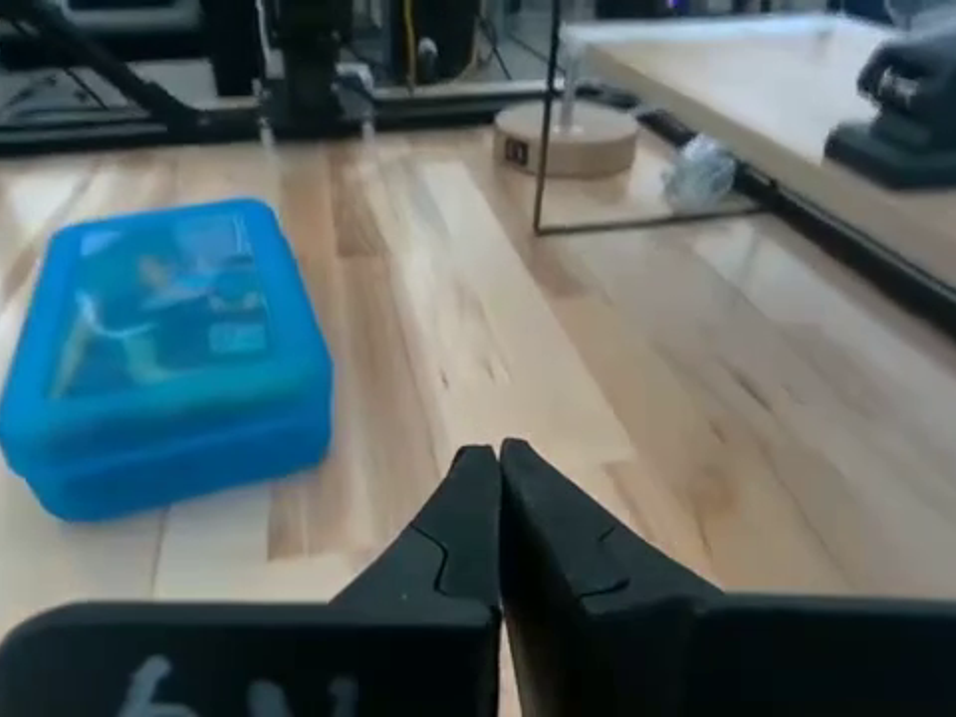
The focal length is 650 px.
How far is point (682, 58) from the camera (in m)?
0.35
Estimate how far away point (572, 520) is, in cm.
7.5
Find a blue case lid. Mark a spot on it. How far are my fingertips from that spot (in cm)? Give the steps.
Where the fingertips would meet: at (492, 473), depth: about 10.9 cm
Blue case lid: at (172, 345), depth: about 29.7 cm
Forward = object depth - fingertip depth = 29.7 - 10.9 = 18.8 cm
Right of the fingertips: about -12.9 cm
Down from the fingertips: about -2.6 cm
Distance = sqrt(forward^2 + right^2 + down^2) = sqrt(18.8^2 + (-12.9)^2 + (-2.6)^2) = 22.9 cm
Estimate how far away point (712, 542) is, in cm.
26.5
